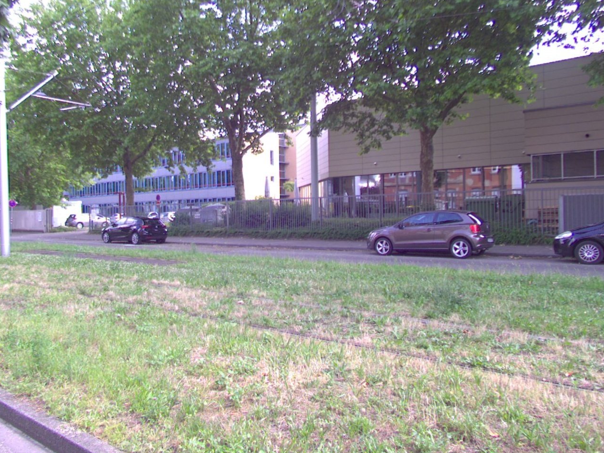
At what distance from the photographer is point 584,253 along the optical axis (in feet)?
42.0

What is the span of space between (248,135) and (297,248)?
488 inches

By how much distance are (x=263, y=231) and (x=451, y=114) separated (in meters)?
10.6

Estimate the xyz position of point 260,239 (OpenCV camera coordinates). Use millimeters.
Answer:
(-2180, 652, 24489)

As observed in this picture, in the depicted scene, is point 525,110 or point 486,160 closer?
point 525,110

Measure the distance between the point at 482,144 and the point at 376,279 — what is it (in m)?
18.5

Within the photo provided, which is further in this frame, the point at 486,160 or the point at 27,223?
the point at 27,223

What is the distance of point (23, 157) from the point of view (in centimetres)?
3749

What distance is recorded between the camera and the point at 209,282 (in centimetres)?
895

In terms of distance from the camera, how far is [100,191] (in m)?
71.0

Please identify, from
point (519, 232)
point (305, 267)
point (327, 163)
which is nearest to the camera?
point (305, 267)

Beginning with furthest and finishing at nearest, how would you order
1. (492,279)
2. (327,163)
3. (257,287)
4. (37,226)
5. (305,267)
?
(37,226)
(327,163)
(305,267)
(492,279)
(257,287)

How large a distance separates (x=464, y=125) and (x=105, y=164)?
2355 centimetres

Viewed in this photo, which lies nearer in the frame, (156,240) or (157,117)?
(156,240)

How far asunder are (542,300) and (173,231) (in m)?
24.1

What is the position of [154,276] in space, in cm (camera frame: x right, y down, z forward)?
(-326, 107, 1022)

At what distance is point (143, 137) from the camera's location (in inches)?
1151

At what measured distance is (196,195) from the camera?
58.6 m

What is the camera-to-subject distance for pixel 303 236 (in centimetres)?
2299

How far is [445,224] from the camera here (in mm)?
14815

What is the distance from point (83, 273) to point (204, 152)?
18.4m

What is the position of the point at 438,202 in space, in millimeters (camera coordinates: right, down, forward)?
(6351, -1088, 22985)

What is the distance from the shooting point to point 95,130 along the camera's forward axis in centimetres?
3426
